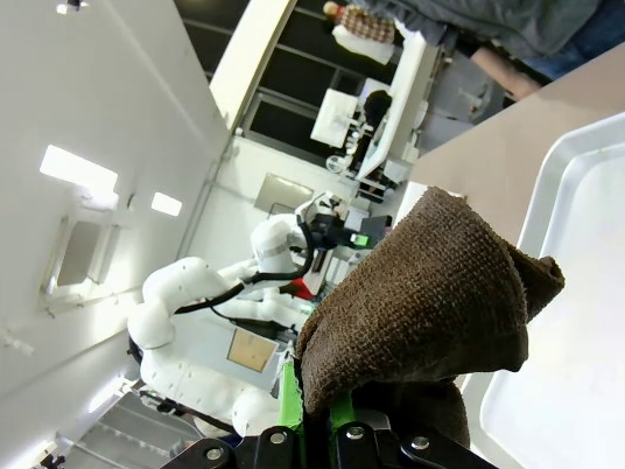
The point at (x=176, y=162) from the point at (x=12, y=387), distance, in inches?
Somewhere around 112.7in.
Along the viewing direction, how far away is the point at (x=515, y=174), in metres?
Its depth is about 0.575m.
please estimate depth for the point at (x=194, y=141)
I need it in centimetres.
474.6cm, roughly.
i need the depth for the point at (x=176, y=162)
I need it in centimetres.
The point at (x=176, y=162) sits about 443.8cm away.
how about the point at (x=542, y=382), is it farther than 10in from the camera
yes
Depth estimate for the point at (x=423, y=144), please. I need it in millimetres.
Its depth is about 3518mm.
